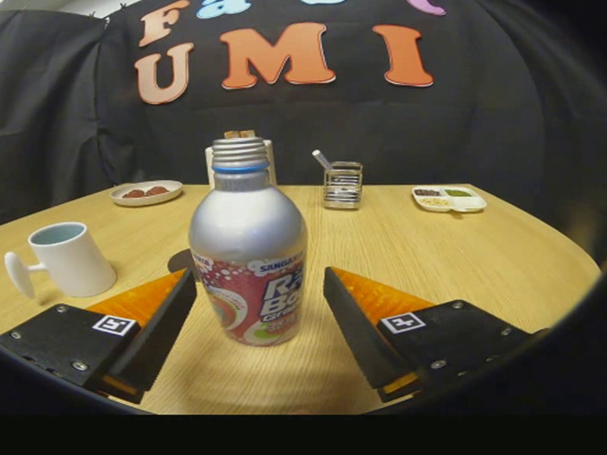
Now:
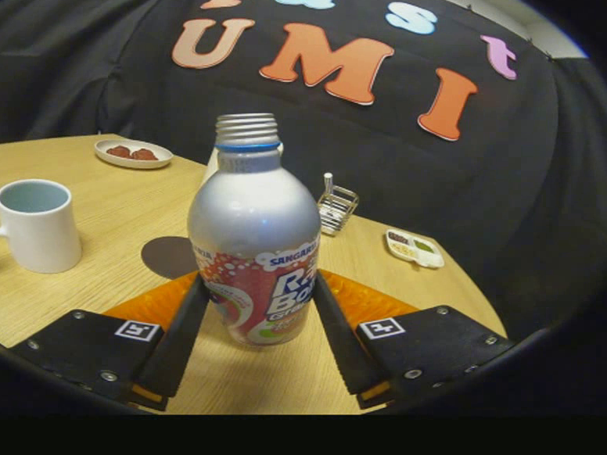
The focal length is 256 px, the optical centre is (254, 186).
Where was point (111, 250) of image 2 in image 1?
[141, 270]
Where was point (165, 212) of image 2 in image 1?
[183, 231]
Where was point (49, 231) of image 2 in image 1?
[82, 261]
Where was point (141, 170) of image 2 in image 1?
[158, 204]
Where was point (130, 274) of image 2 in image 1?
hidden
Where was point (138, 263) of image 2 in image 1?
[165, 273]
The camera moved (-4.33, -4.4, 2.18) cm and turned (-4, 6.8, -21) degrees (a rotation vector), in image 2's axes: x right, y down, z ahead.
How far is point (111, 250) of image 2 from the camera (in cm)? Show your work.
In image 1: (141, 270)
Lens distortion: too large to triangulate
Estimated depth ≈ 23.8 cm
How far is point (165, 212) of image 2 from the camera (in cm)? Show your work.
In image 1: (183, 231)
Lens distortion: too large to triangulate
Estimated depth ≈ 36.9 cm
